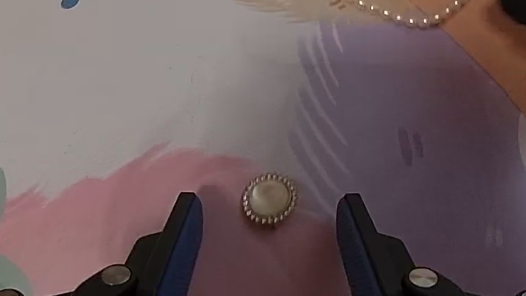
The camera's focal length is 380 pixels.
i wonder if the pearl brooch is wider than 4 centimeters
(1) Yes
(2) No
2
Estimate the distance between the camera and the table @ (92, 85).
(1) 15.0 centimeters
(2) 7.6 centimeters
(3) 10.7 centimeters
1
